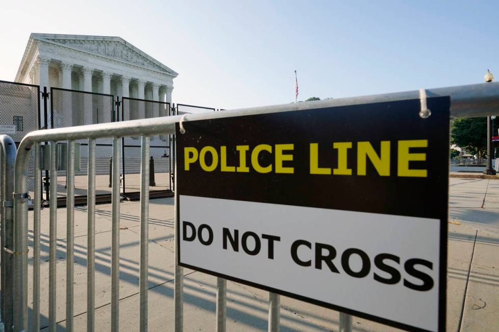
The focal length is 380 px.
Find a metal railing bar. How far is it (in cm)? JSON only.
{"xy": [70, 238], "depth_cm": 147.8}
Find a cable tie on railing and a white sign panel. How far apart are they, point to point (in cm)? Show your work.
Cable tie on railing: pixel (423, 107), depth ≈ 77.7 cm
White sign panel: pixel (324, 207), depth ≈ 89.4 cm
Gap across the image ≈ 28.3 cm
Depth gap = 89.4 − 77.7 = 11.7 cm
Total distance = √(gap across the image² + depth gap²) = √(28.3² + 11.7²) = 30.6 cm
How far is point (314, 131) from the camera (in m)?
0.90
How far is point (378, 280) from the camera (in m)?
0.85
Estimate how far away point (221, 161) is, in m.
1.06
